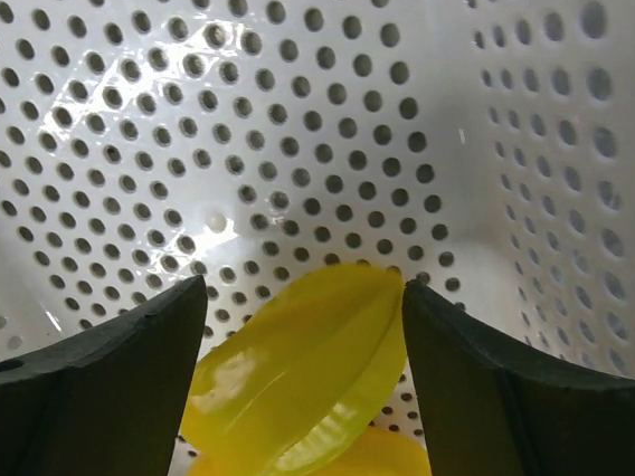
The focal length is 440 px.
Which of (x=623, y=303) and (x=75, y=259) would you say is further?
(x=75, y=259)

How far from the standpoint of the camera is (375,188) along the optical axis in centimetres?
15.9

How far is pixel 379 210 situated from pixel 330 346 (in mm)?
54

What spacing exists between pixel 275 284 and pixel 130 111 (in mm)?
84

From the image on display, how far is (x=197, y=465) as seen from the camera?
19.4 centimetres

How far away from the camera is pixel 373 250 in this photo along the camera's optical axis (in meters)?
0.169

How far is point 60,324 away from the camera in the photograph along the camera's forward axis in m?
0.198

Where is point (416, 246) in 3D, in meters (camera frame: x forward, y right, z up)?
(0.168, 0.038, -0.003)

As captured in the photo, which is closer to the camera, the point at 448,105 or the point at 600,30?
the point at 600,30

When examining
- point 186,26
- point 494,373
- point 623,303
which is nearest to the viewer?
point 494,373

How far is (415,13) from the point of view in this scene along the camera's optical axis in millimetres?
133

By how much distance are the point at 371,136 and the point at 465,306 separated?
0.258ft

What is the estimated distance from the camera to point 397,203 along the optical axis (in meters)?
0.161

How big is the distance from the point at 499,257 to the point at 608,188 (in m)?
0.072

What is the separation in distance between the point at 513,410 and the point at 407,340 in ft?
0.248

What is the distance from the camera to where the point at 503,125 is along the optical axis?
0.419ft

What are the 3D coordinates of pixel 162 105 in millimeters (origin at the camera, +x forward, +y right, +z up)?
(152, -54, 46)

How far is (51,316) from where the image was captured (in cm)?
19.6

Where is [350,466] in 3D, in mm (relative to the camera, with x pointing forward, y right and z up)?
(166, 12, -87)

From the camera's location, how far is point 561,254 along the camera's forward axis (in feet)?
0.395

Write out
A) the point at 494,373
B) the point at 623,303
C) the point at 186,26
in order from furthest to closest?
the point at 186,26 > the point at 623,303 > the point at 494,373

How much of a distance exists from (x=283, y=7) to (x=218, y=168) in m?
0.058

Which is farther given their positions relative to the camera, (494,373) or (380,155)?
(380,155)
